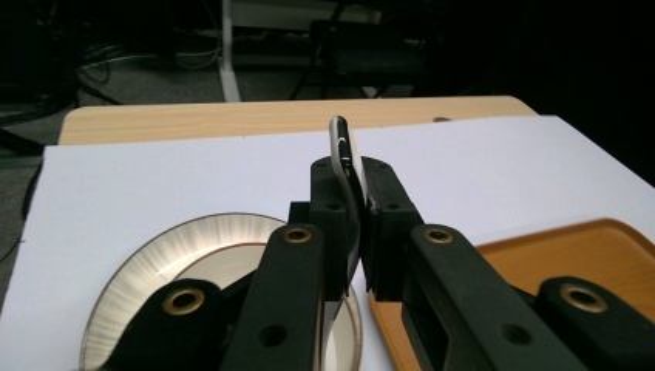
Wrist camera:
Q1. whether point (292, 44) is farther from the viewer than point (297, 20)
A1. Yep.

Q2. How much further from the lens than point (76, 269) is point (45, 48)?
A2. Just about 0.92 m.

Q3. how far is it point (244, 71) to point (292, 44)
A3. ~0.49 m

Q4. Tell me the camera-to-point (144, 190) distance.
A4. I'd estimate 0.33 m.

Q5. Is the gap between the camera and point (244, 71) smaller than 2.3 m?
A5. Yep.

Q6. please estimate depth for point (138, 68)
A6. Roughly 1.64 m.

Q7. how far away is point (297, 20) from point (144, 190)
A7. I get 1.52 m.

